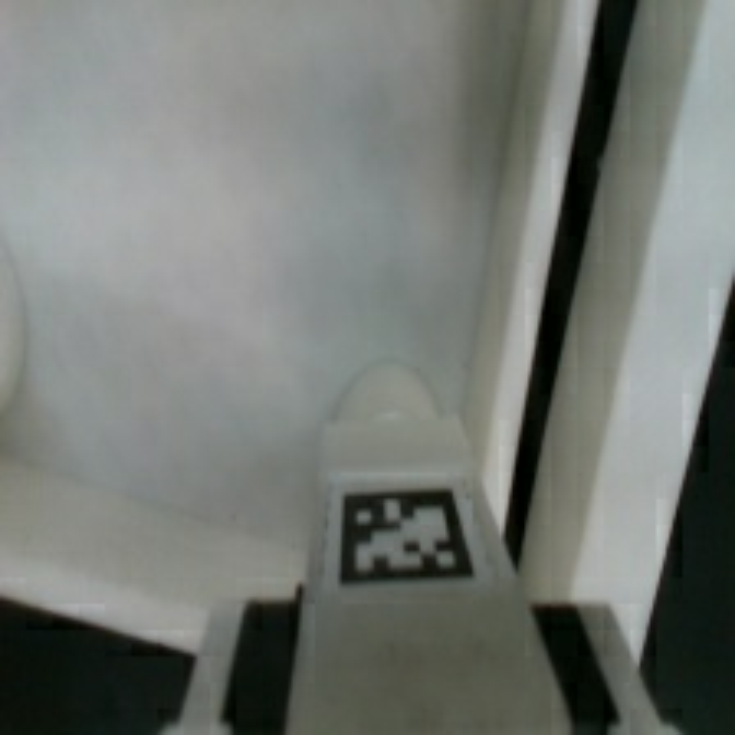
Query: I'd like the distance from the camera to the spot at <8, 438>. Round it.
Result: approx. 15 centimetres
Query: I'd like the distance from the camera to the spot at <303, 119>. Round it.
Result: approx. 14 centimetres
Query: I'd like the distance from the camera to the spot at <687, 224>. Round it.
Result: approx. 11 centimetres
